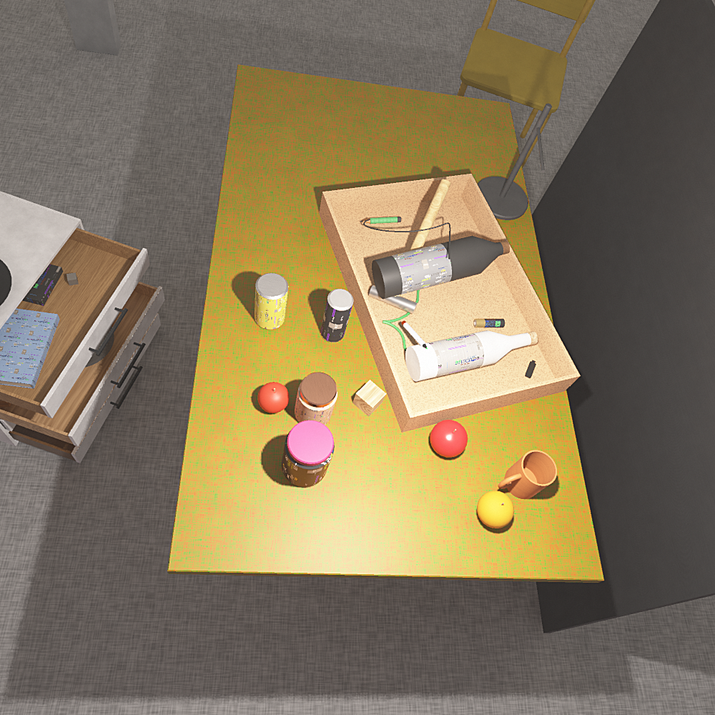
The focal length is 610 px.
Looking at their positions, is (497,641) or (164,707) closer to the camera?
(164,707)

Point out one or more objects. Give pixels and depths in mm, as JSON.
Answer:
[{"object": "bottle", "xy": [462, 353], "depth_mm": 1285}]

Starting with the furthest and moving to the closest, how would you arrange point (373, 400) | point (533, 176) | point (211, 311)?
1. point (533, 176)
2. point (211, 311)
3. point (373, 400)

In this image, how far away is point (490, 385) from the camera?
134.4cm

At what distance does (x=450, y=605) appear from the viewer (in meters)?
1.961

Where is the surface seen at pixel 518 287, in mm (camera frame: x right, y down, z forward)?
(382, -167, 1449)

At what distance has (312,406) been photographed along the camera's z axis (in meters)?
1.139

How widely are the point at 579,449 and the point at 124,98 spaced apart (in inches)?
98.51

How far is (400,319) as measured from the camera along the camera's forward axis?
4.541 feet

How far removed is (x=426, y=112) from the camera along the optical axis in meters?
1.768

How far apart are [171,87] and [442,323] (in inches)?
87.73

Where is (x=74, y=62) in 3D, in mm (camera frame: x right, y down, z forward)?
(-1343, -1401, 2896)

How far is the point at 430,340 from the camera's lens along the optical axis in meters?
1.375

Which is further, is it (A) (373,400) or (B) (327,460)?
(A) (373,400)

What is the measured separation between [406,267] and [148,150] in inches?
74.05

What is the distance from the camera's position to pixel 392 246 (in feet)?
4.899

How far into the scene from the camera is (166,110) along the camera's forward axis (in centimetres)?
284.1

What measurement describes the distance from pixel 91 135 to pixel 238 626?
214.4 cm
